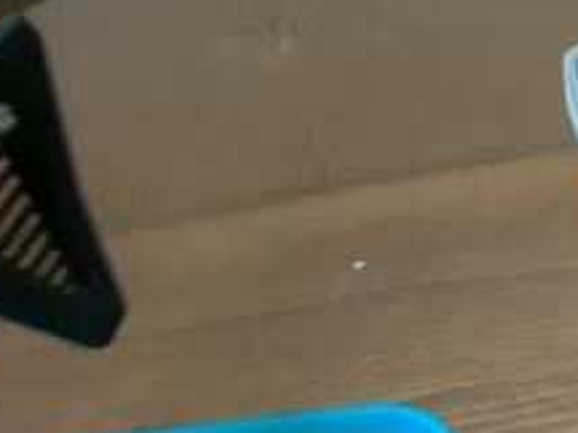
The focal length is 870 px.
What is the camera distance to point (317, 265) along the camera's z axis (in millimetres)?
557

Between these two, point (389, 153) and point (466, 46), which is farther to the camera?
point (389, 153)

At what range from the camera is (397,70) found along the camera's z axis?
604 mm

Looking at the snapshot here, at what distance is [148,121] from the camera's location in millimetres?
665

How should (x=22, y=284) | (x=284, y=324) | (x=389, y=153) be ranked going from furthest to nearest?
(x=389, y=153)
(x=284, y=324)
(x=22, y=284)

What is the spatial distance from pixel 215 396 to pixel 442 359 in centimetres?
12.0

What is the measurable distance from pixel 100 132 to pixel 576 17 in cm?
35.5

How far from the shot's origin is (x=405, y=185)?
62.7 centimetres

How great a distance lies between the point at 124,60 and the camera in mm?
645

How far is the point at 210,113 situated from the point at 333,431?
0.32m

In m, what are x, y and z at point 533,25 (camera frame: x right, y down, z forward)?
(0.165, -0.130, 0.566)

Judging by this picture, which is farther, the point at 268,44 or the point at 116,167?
the point at 116,167

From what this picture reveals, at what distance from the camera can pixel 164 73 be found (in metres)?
0.64

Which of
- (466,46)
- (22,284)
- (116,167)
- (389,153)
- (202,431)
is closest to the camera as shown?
(22,284)

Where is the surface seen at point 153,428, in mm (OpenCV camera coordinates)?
(-64, 106, 458)

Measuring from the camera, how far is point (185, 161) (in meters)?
0.68

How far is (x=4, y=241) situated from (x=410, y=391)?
0.821ft

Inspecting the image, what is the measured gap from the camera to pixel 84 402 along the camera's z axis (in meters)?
0.50

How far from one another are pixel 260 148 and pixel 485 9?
0.642ft

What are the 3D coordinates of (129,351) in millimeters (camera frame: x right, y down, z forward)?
(-89, 78, 536)

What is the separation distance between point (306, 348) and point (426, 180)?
198mm

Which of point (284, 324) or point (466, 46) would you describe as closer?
point (284, 324)

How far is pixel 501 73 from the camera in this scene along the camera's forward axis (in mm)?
588
